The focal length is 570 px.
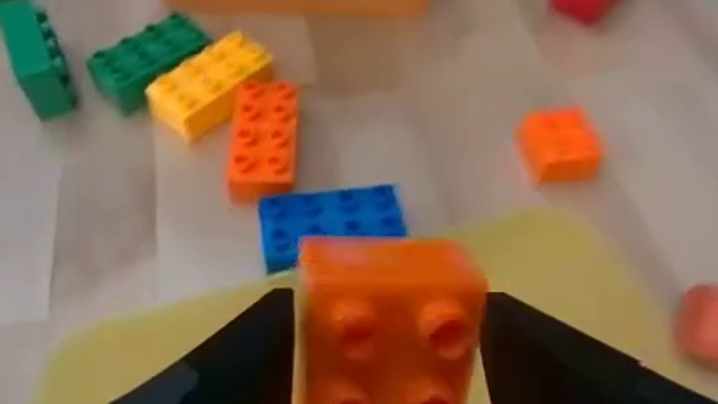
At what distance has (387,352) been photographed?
95mm

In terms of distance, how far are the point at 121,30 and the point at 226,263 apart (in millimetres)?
181

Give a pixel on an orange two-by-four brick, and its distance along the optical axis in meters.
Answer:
(389, 336), 0.094 meters

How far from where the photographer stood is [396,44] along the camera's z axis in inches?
13.77

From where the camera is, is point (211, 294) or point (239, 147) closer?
point (211, 294)

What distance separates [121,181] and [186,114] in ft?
0.15

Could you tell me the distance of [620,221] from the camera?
0.29 m

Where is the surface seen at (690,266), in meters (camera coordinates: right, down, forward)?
(0.155, 0.031, 0.274)

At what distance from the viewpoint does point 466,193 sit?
11.38 inches

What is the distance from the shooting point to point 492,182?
294mm

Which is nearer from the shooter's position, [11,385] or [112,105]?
[11,385]

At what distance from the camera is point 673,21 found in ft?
1.25

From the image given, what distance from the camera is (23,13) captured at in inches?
11.78

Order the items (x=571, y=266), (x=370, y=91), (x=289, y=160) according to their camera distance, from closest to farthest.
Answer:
(x=571, y=266) < (x=289, y=160) < (x=370, y=91)

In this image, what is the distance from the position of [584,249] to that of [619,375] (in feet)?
0.44

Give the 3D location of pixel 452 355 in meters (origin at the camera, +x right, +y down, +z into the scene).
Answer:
(0.016, 0.026, 0.096)

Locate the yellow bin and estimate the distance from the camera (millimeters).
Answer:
(123, 364), 173 millimeters

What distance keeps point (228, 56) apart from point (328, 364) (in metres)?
0.24

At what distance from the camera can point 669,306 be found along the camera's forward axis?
0.26 m
